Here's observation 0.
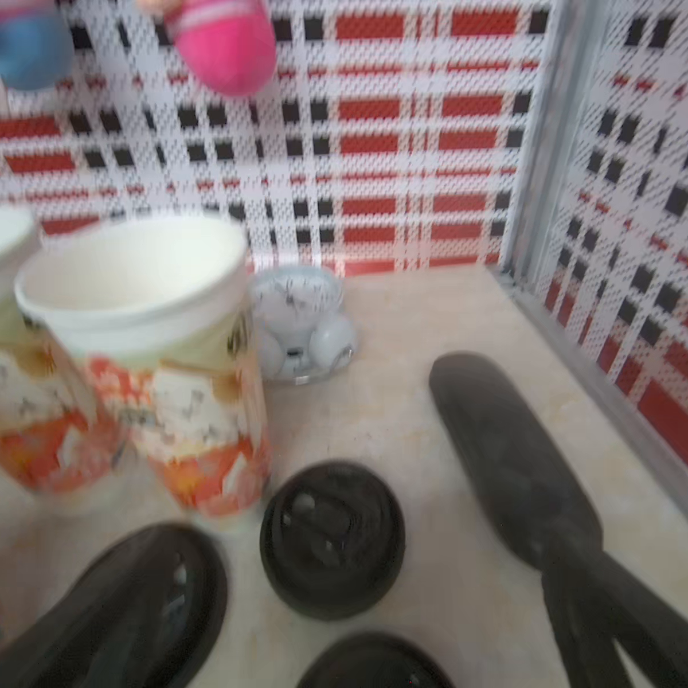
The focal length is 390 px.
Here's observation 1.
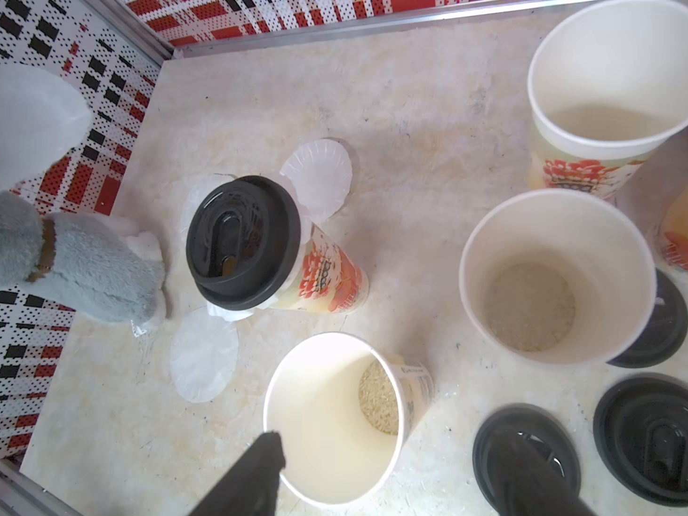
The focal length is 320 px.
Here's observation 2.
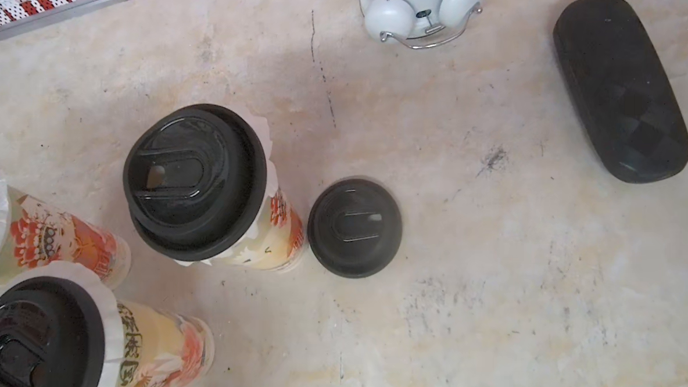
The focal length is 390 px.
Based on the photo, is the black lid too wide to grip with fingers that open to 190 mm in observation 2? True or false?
False.
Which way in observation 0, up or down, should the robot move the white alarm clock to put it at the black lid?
down
